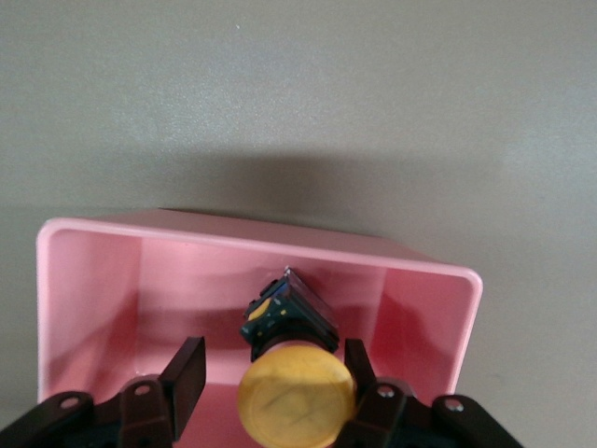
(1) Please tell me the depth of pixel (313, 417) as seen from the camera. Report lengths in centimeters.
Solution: 11.2 centimetres
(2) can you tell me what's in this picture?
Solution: a pink bin sits on a plain grey surface, with black gripper fingers and a round yellow piece in front of it and a small dark object with a yellow patch just behind that.
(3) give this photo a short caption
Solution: robot gripper over a pink bin
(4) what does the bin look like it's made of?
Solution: it looks like smooth plastic.
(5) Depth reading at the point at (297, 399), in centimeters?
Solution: 11.1 centimetres
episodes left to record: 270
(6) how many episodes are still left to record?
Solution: 270 episodes
